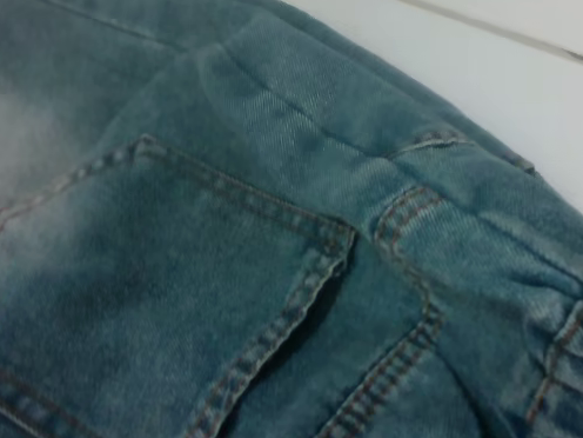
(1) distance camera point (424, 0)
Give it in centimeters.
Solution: 33.1 cm
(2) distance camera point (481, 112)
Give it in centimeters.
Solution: 29.3 cm
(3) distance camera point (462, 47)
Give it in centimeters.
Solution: 31.2 cm
